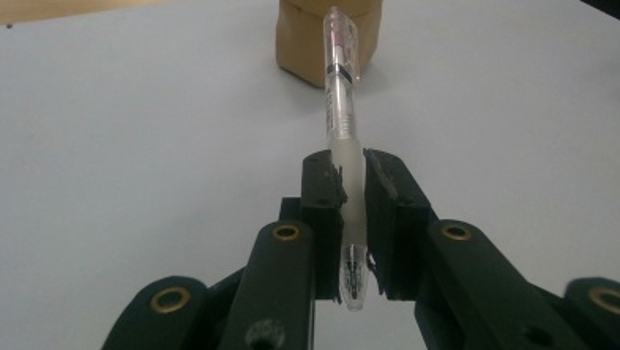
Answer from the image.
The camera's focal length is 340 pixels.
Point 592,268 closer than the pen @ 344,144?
No
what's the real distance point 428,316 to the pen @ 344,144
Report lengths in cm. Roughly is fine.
5 cm
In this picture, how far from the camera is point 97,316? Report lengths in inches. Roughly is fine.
6 in
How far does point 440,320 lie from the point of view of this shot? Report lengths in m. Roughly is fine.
0.07 m
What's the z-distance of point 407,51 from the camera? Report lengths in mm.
315 mm
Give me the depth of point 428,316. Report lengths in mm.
75 mm
